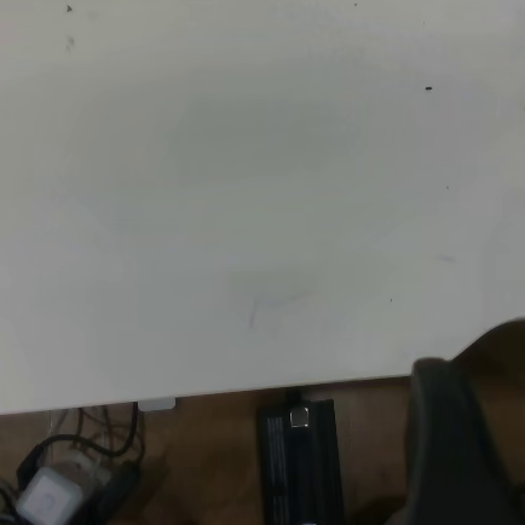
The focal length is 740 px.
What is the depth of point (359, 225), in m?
0.407
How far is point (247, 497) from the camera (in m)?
1.227
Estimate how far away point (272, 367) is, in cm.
39.3
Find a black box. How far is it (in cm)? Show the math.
Position in the image: (296, 465)
Endpoints: (261, 468), (339, 460)
Size in the image = sqrt((339 - 261)^2 + (468 - 460)^2) = 78 px
Physical size ≈ 12.8 cm
Depth = focal length * physical size / size in the image = 740 * 12.8 / 78 = 121.4 cm
